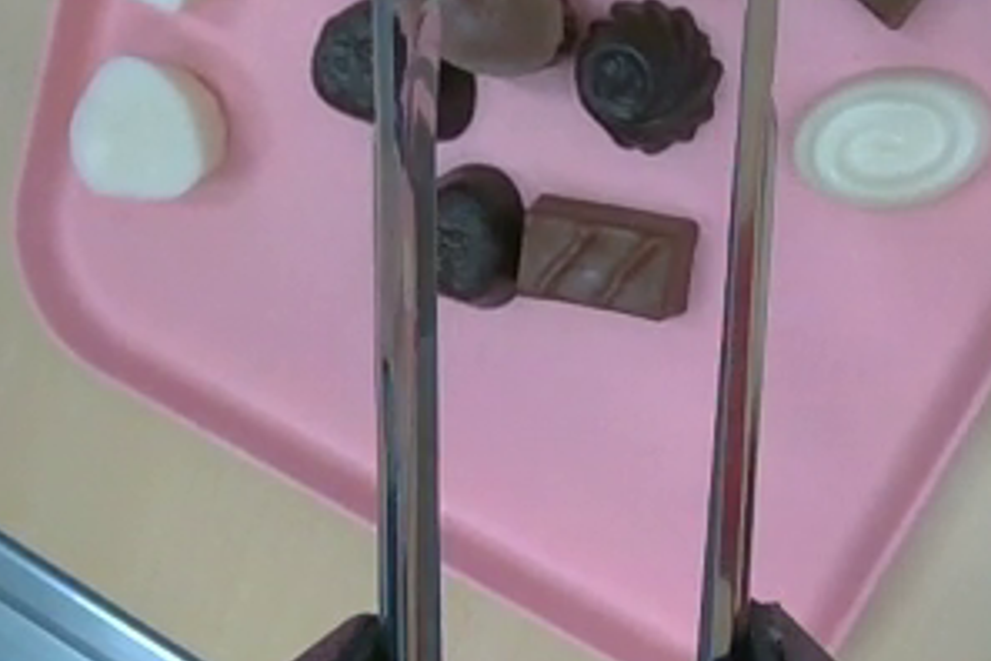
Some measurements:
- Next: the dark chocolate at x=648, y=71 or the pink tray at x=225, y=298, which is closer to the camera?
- The dark chocolate
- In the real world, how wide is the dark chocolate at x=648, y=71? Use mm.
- About 27 millimetres
